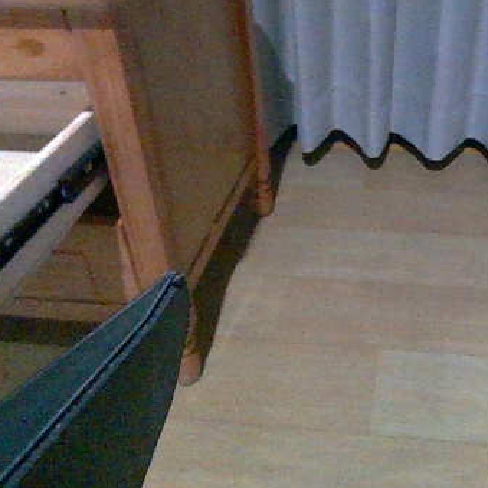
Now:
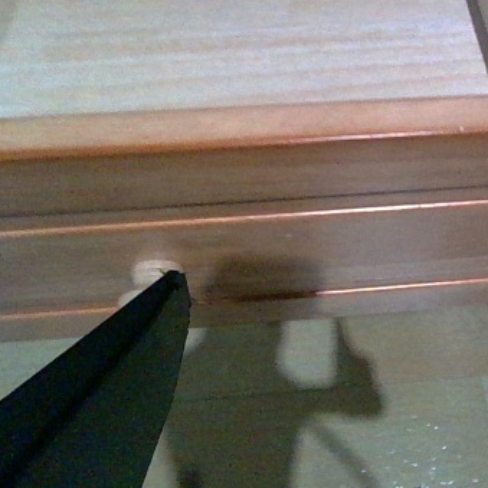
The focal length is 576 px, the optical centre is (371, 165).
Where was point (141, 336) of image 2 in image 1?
on the gripper
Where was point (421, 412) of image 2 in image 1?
out of view
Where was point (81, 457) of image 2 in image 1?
on the gripper
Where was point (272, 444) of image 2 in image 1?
out of view
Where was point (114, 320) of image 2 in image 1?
on the gripper
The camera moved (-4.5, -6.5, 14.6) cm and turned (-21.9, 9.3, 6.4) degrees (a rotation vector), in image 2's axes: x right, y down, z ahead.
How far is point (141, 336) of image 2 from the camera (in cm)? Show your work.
Same point in image 1: it moves with the camera, so can't triangulate
Depth by eye ~ 8.2 cm
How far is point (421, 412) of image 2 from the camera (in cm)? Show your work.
Same point in image 1: out of view, so can't triangulate
Depth by eye ~ 54.6 cm
